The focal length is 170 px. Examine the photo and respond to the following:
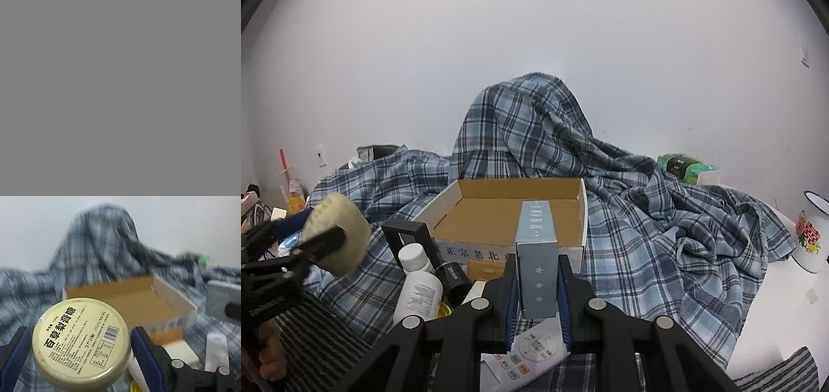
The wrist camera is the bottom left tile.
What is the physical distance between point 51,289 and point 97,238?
0.169m

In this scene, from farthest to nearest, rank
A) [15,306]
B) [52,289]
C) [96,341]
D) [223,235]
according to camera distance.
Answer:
[223,235] > [52,289] > [15,306] > [96,341]

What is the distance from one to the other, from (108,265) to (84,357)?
13.82 inches

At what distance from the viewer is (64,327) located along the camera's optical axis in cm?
11.1

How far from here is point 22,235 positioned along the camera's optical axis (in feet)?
1.518

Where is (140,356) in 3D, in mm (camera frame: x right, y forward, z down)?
(13, 98, 37)

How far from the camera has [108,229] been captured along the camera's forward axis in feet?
1.372

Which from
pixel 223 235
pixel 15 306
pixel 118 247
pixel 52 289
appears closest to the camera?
pixel 15 306

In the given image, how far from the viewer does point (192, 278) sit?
1.482ft

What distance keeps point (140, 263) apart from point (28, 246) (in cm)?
35.7

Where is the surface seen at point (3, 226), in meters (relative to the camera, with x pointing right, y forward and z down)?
(-0.358, 0.425, -0.213)

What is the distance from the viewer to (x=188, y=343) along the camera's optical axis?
0.936 feet

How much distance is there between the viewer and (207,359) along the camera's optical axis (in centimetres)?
22.6

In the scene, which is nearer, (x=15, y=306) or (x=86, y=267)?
(x=15, y=306)

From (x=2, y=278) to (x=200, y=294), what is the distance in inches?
19.94

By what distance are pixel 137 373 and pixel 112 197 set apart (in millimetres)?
539

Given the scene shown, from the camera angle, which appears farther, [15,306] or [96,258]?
[96,258]

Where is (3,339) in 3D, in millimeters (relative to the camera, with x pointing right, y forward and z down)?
(-214, 264, 92)

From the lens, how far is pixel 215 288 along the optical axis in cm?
20.8

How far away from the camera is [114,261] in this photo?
44.0 cm

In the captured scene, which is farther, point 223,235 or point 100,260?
point 223,235

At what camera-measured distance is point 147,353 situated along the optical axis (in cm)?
8.9

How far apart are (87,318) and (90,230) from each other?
0.330 metres
